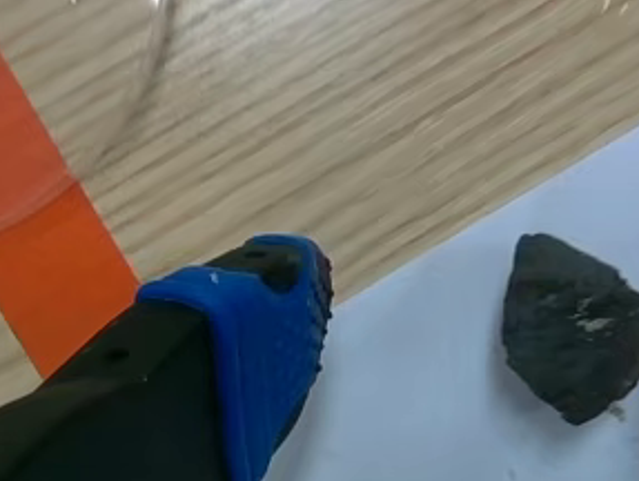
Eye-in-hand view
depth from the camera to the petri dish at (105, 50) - 5.6in
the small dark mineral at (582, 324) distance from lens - 4.9in
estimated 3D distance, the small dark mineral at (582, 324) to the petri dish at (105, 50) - 3.3in
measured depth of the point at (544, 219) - 5.5in
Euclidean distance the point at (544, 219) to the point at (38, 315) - 3.2in
